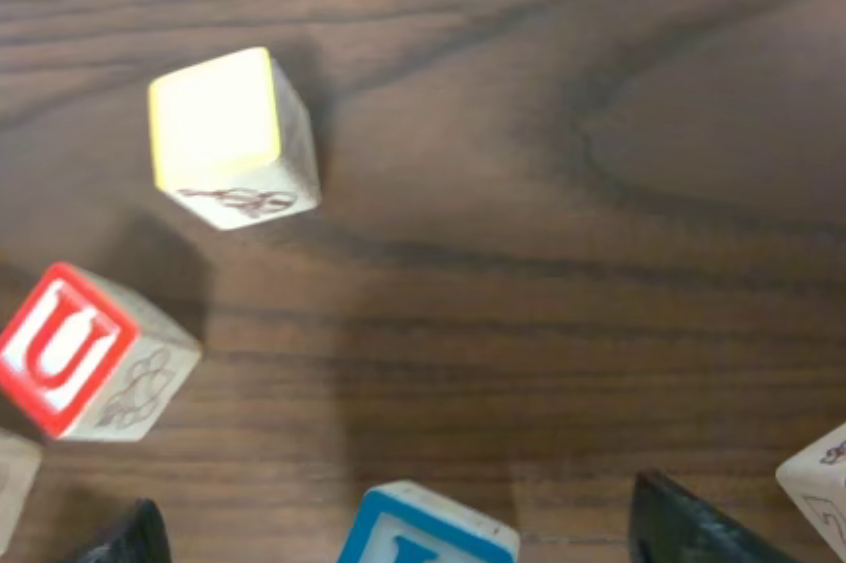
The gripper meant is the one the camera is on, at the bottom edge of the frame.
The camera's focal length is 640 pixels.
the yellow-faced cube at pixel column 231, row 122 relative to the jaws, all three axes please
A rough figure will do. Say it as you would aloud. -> Thirty-four millimetres to the left, then fifty-one millimetres up, then seventy-eight millimetres forward
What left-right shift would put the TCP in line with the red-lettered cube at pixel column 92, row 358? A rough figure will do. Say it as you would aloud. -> Sixty-three millimetres to the left
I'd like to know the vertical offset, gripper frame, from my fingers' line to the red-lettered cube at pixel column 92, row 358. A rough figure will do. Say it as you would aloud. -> Four millimetres up
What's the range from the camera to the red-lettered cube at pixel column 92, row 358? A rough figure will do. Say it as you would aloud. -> One hundred forty millimetres
